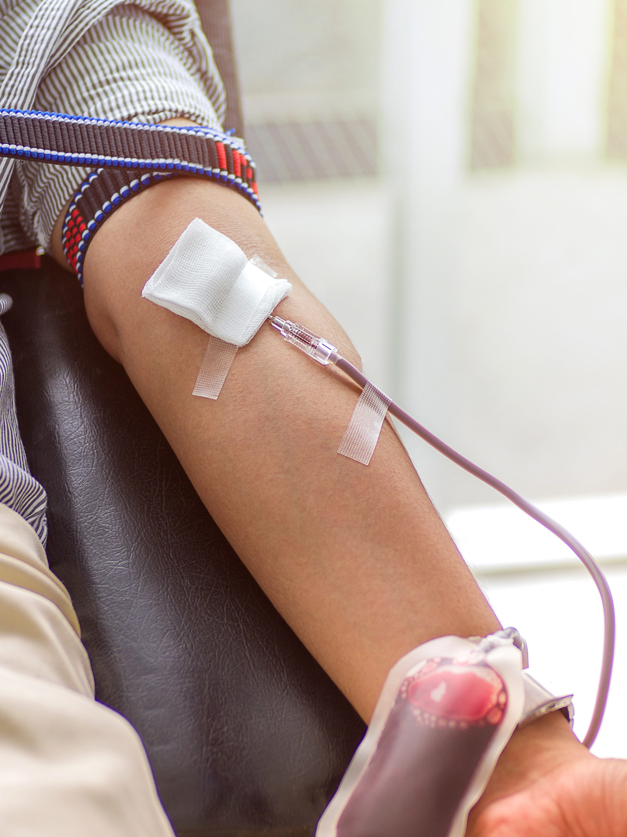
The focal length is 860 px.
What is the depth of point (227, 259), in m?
0.421
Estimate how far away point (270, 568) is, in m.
0.394
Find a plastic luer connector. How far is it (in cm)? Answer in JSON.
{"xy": [306, 341], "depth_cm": 42.1}
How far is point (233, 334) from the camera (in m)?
0.416
